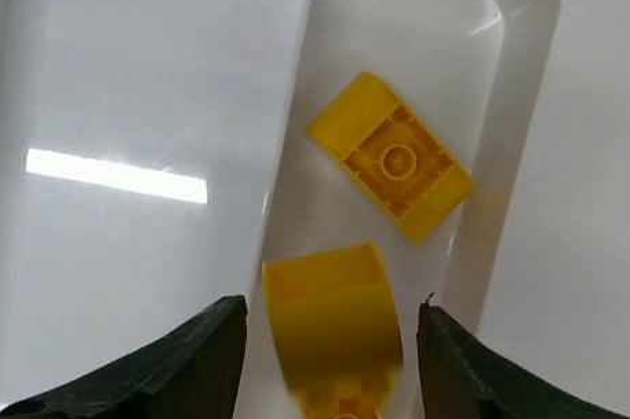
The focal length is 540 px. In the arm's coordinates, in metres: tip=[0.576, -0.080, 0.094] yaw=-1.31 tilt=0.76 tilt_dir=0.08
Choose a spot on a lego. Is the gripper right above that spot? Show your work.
Lego: pixel (370, 130)
Spot straight below the gripper: (326, 310)
Error right in the image ≈ 0.020 m
Error up in the image ≈ 0.054 m
Image right, in the arm's axes = (cos(yaw), sin(yaw)) = (cos(-1.31), sin(-1.31)) = (0.258, -0.966)
Image up, in the arm's axes = (-sin(yaw), cos(yaw)) = (0.966, 0.258)
Move = error right × image right + error up × image up = 0.020 × (0.258, -0.966) + 0.054 × (0.966, 0.258) = (0.057, -0.005) m
Goal = tip + move = (0.576, -0.080) + (0.057, -0.005) = (0.633, -0.085) m
Distance to move = √(0.057² + (-0.005)²) = 0.057 m
Lined up (within 0.02 m)? 0.057 ≥ 0.02, so no
